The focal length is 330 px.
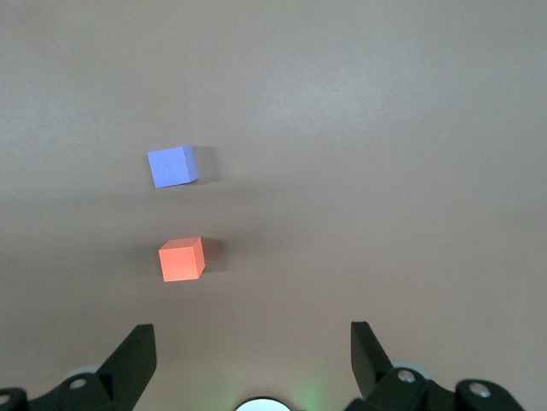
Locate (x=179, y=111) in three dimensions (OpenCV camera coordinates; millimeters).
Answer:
(-165, -166, 586)

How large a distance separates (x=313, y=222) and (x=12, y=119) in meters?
0.57

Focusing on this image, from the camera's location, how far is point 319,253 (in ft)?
2.09

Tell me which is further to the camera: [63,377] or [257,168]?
[63,377]

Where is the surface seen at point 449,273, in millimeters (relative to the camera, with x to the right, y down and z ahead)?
(344, 133, 643)

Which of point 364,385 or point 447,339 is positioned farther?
point 447,339

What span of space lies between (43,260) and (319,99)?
61.2 centimetres

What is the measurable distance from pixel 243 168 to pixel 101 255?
328 mm

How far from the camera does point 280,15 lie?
55.1cm

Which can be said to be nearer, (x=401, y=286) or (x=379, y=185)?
(x=379, y=185)

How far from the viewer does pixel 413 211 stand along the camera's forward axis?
61.8 centimetres

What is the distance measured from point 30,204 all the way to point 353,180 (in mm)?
608

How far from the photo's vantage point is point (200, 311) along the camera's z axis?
66.9 centimetres

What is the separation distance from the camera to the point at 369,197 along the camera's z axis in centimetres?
61.4

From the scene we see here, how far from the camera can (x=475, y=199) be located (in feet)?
2.00

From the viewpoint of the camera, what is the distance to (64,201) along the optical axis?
2.048ft

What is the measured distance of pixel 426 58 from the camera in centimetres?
56.1

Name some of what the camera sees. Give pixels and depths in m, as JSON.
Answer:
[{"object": "orange block", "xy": [181, 259], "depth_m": 0.587}]
